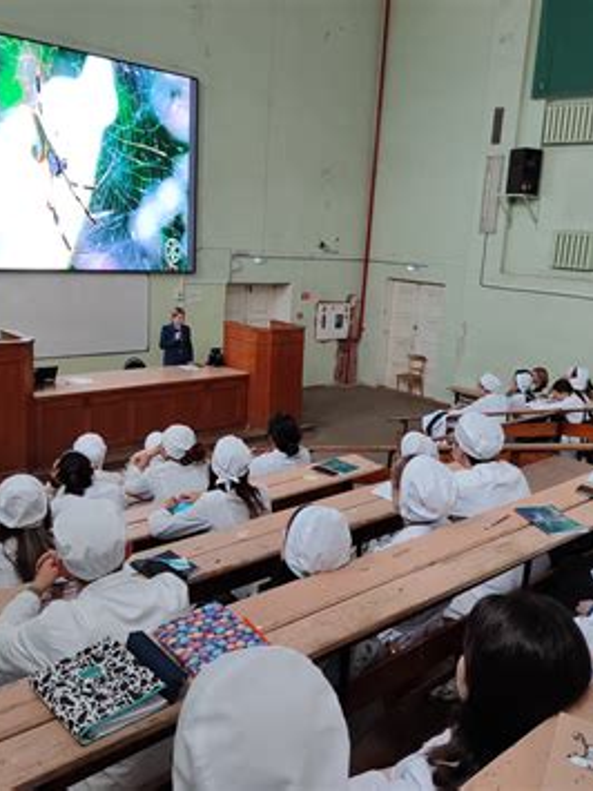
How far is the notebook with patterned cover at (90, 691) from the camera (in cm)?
161.8
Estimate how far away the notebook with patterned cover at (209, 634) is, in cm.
184.2
